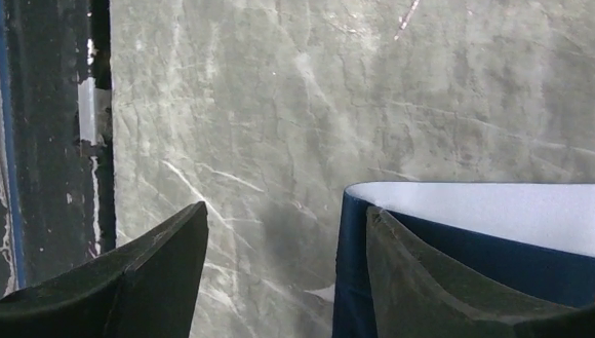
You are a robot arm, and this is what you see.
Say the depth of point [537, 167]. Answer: About 0.130 m
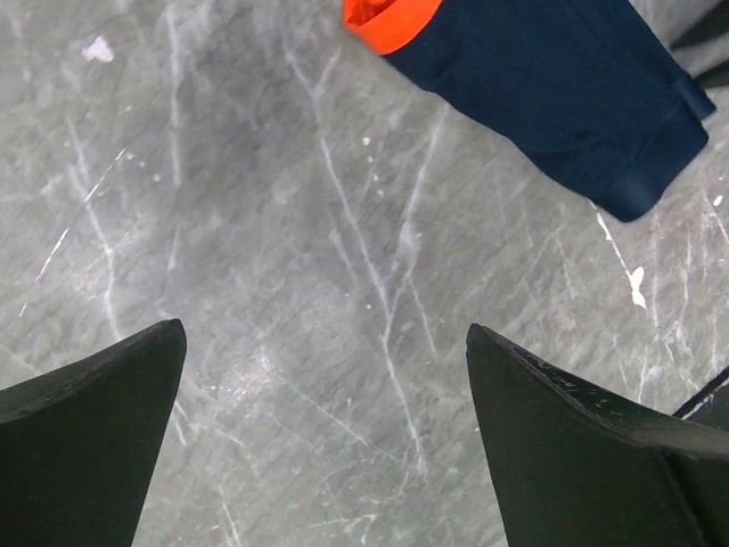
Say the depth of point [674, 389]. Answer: About 0.392 m
